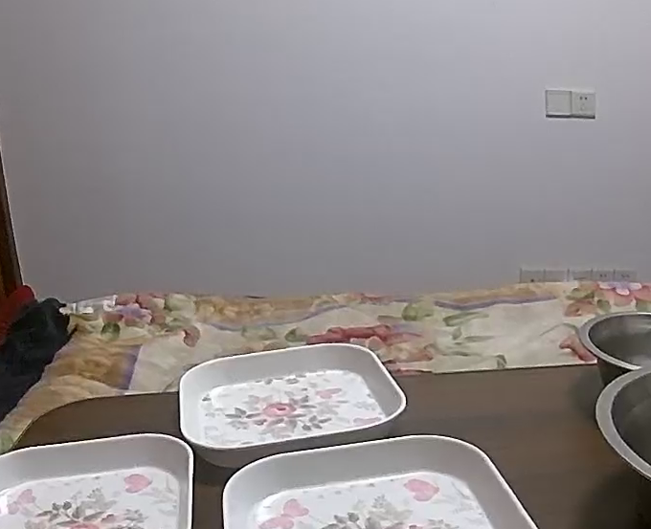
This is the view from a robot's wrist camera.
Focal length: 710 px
Query: Work out how far the surface at column 391, row 519 is from the camera's viewpoint.
Result: 35cm
Query: 280cm — is the surface at column 58, row 341 closer than that to the camera? Return a boolean.
Result: True
Query: Estimate how far from the lens the surface at column 565, row 231 is.
Result: 225cm
Query: Camera-to-surface at column 110, row 374 range?
Result: 120cm
Query: closer one? the surface at column 439, row 505 / the surface at column 18, row 80
Result: The surface at column 439, row 505
